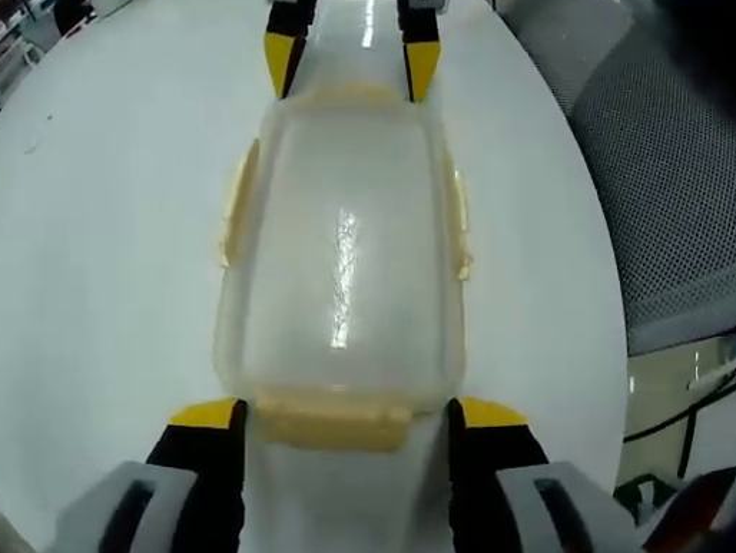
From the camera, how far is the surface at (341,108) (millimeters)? The depth is 175 mm.
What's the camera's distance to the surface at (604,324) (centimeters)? Around 13.6 cm.
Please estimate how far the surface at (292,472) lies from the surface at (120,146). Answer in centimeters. 26.2 cm or so.
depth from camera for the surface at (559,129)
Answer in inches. It's roughly 7.2 in from the lens.
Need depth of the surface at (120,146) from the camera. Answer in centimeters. That's 16.9 cm.
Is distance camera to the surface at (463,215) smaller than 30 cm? Yes
